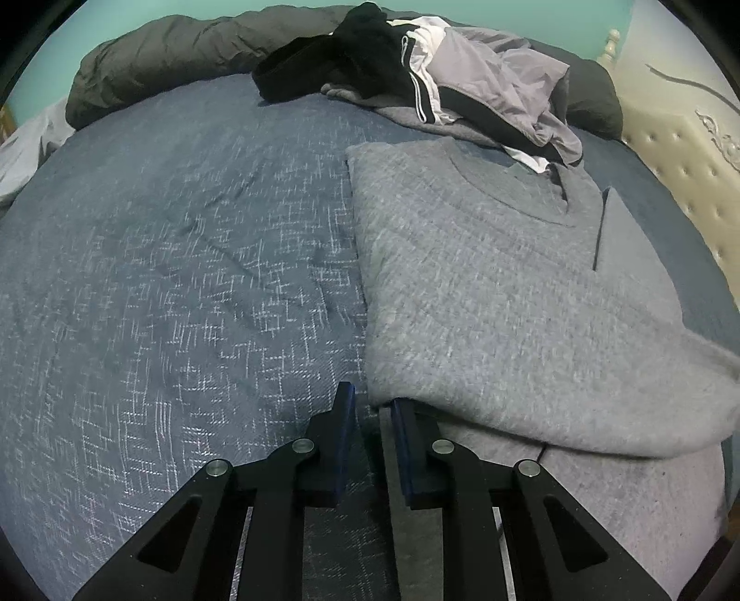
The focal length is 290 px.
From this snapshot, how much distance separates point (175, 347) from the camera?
127 millimetres

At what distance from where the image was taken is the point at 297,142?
256mm

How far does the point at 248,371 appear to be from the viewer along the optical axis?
0.127 m

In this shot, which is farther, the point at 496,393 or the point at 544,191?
the point at 544,191

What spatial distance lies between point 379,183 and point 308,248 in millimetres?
75

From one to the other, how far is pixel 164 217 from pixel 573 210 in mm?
421

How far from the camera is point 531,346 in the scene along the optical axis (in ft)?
0.488

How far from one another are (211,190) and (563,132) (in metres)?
0.551

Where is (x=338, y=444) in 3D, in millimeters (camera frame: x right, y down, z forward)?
(-9, 38, 81)

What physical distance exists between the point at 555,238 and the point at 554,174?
0.496 ft

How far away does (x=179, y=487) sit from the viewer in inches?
3.79

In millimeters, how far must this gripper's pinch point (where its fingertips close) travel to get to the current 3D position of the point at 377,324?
33

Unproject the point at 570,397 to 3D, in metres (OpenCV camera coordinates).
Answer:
(0.116, 0.045, 0.131)

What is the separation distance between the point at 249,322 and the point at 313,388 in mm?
49

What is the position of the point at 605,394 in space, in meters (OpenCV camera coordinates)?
(0.156, 0.050, 0.137)

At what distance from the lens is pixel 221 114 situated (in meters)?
0.302

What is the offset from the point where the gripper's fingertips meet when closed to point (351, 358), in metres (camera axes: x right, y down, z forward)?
(-0.008, -0.016, 0.007)

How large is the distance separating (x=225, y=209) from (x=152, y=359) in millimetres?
129

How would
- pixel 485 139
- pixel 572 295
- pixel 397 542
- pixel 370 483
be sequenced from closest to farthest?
1. pixel 397 542
2. pixel 370 483
3. pixel 572 295
4. pixel 485 139

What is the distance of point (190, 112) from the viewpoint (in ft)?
1.027

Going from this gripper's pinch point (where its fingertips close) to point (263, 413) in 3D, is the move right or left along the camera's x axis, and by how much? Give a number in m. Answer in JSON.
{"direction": "left", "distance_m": 0.048}

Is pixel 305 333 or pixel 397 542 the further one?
pixel 305 333

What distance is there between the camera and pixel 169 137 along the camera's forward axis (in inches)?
10.57

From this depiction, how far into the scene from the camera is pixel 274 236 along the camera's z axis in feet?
0.590

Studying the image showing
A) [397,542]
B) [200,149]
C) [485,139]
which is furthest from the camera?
[485,139]

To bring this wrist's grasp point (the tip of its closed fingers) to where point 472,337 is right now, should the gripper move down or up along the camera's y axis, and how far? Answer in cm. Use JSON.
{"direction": "up", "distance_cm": 2.5}

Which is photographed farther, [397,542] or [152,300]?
[152,300]
